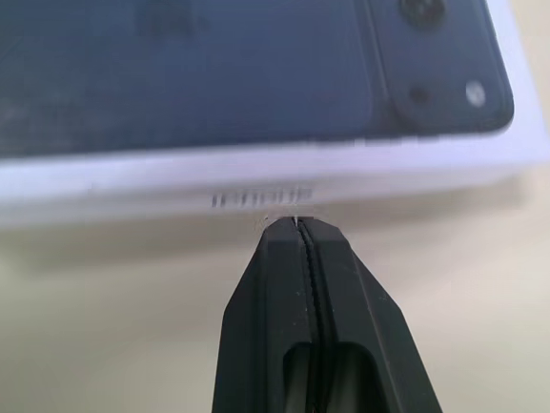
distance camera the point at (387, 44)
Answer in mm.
109 millimetres

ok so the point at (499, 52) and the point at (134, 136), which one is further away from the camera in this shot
the point at (499, 52)

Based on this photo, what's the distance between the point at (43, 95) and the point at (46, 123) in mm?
7 millimetres

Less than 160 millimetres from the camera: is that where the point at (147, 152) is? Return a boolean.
true

